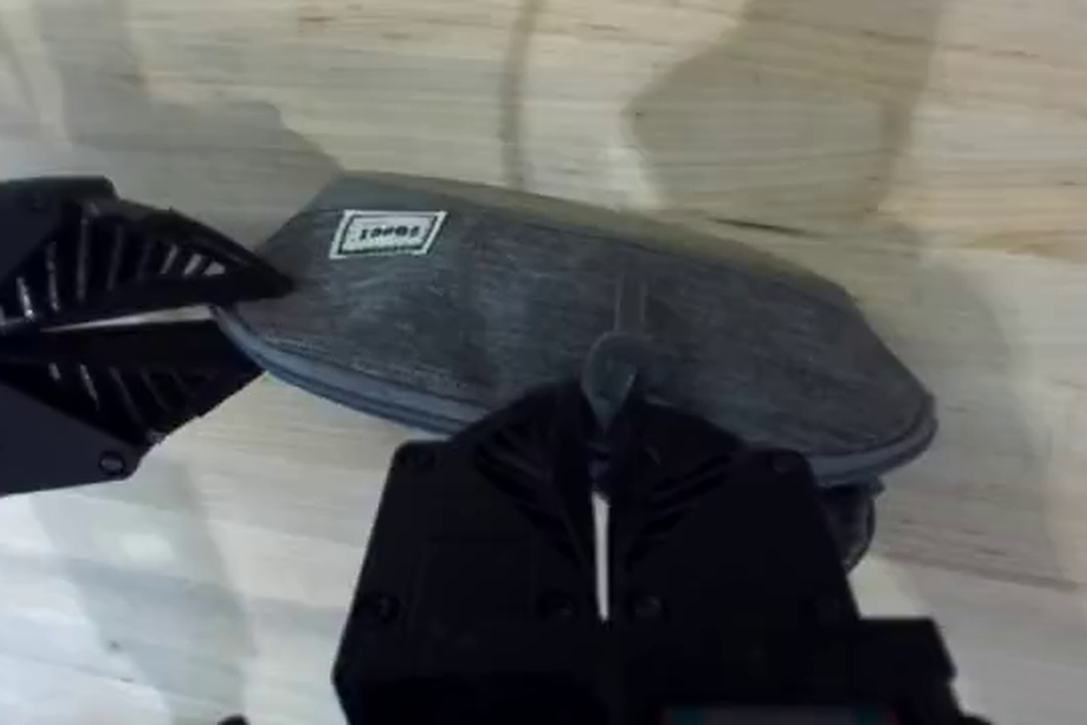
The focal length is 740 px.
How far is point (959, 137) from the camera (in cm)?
23.8
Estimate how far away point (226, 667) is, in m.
0.416
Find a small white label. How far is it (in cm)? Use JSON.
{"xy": [375, 232], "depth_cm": 24.3}
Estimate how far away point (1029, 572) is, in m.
0.300
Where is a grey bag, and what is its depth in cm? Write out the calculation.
Position in the image: (470, 282)
Edge pixels: (262, 247), (930, 435)
Apparent size = √((930 - 262)² + (435 - 247)²) = 694 px
True size ≈ 22.4 cm
Depth = focal length × true size / apparent size = 740 × 22.4 / 694 = 23.9 cm
